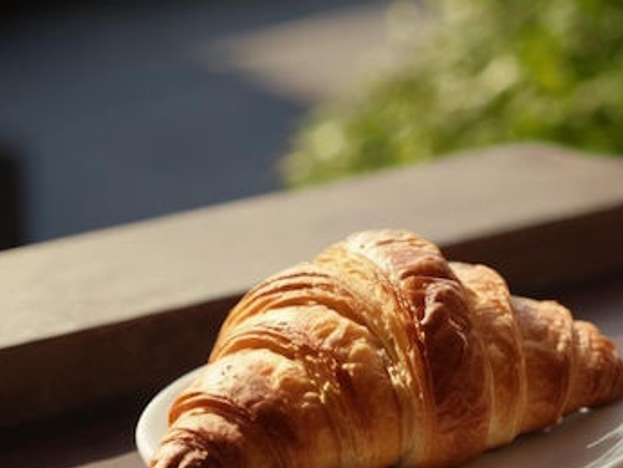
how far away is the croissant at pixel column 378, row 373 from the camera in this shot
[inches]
25.4 inches

